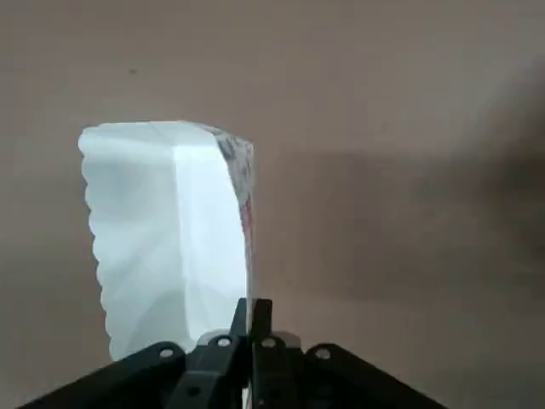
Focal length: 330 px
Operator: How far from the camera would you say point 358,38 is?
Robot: That's 26.2 centimetres.
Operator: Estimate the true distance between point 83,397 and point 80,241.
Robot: About 28.4 centimetres.
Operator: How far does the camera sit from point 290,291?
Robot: It's roughly 30.4 centimetres from the lens.
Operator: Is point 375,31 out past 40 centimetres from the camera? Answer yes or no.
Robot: no
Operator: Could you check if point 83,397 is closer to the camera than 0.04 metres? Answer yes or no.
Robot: no
